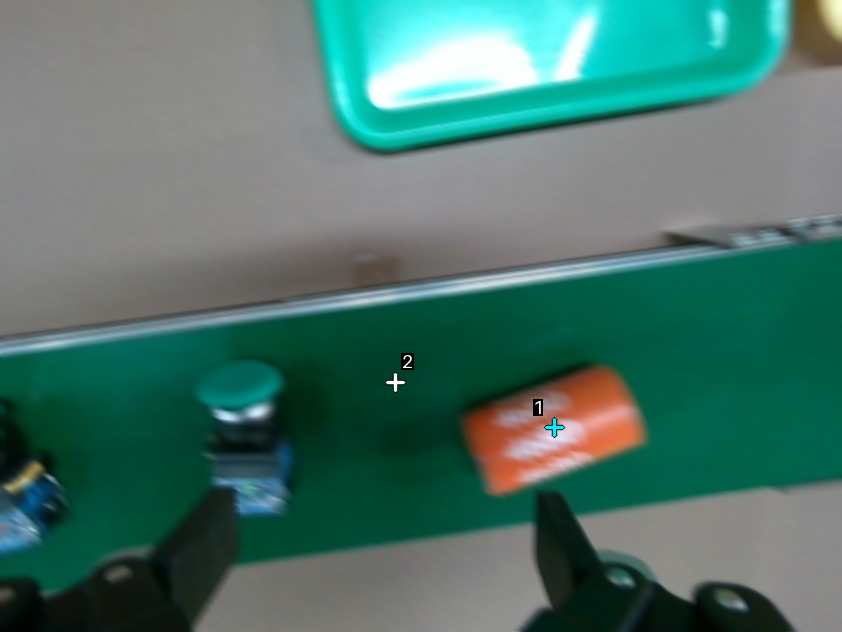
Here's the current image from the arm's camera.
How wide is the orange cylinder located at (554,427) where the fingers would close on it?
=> roughly 1.8 in
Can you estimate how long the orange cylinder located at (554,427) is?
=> roughly 3.5 in
